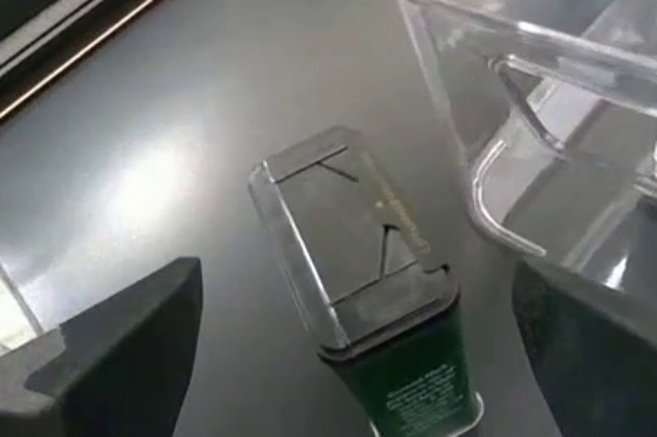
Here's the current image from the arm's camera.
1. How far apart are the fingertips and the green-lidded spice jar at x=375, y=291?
0.6 cm.
